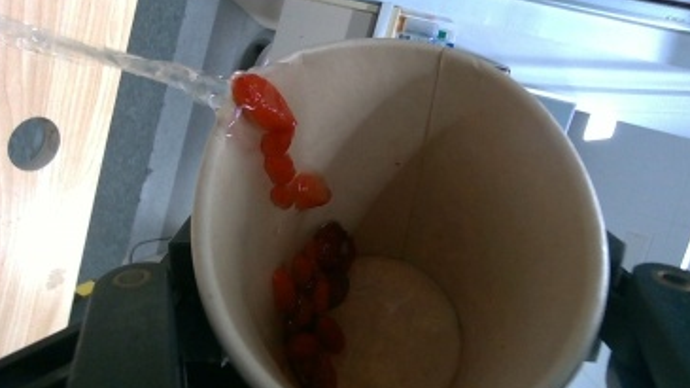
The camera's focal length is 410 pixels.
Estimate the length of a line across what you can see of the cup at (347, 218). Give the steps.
Physical size ≈ 7.3 cm
Opposite edges: (191, 218), (602, 218)
Size in the image = 602 − 191 = 411 px
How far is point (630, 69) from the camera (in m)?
1.382
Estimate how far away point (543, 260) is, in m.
0.085
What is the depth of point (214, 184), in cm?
7.6
